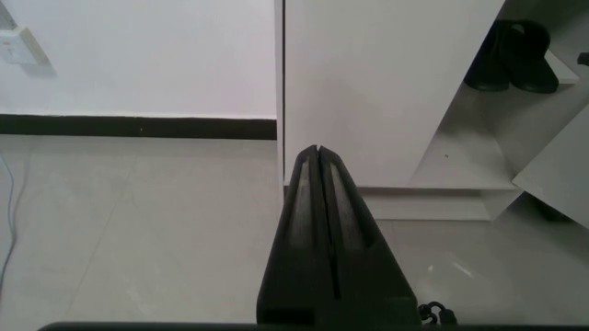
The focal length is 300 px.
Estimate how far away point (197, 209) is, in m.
0.60
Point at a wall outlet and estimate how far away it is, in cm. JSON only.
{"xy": [21, 51], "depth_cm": 53.1}
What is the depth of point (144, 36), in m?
0.53
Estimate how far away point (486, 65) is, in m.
0.40
